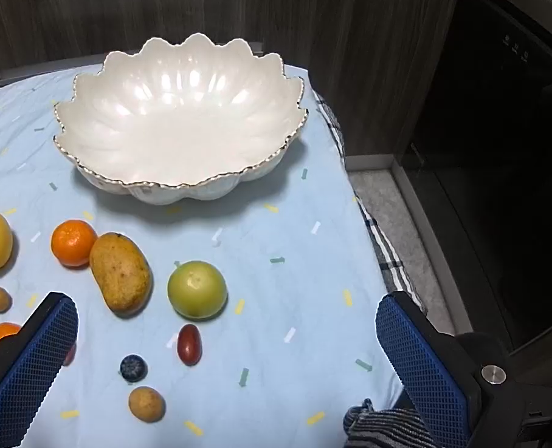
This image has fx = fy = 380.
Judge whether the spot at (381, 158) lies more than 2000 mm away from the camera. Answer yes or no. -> no
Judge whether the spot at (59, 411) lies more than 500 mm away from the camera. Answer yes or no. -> no
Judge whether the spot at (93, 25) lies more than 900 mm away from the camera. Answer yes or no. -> no
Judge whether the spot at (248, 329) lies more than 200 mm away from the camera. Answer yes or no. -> yes
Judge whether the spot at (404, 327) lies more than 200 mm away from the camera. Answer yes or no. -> no
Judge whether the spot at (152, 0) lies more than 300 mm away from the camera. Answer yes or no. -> yes
